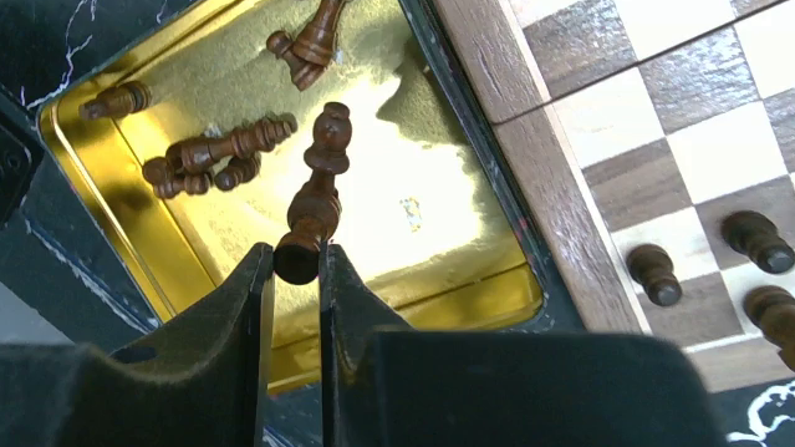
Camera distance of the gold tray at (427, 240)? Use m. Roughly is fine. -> Looks like 0.26m.
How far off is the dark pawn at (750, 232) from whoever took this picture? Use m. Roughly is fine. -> The camera is 0.19m from the dark pawn at (750, 232).
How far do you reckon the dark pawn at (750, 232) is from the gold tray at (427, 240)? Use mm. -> Best guess: 124mm.
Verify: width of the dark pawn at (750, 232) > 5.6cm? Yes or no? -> no
